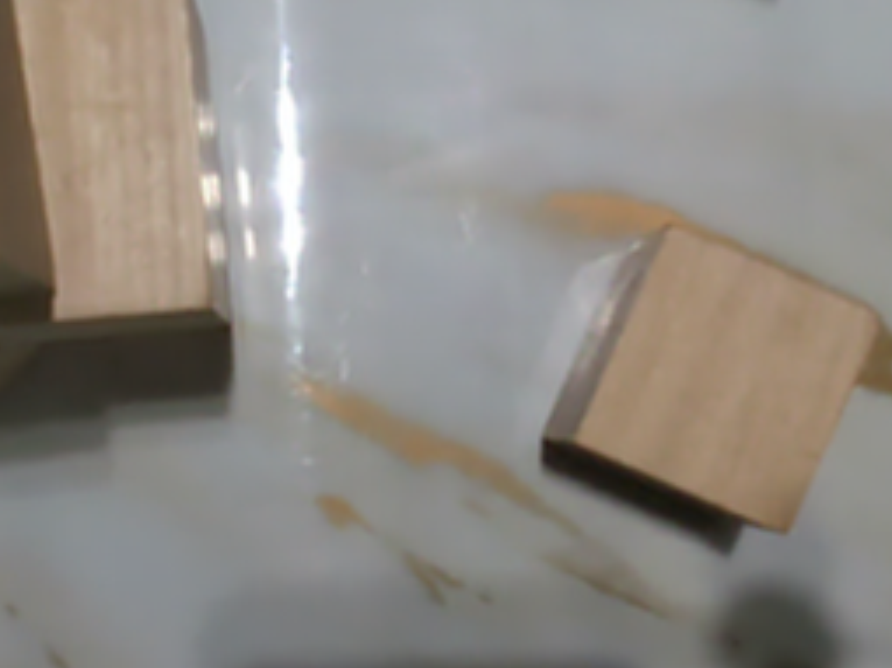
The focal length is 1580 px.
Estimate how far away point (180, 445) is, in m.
0.380
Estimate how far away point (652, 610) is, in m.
0.377
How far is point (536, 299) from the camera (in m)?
0.378
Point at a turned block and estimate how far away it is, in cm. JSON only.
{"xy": [704, 400], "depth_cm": 32.8}
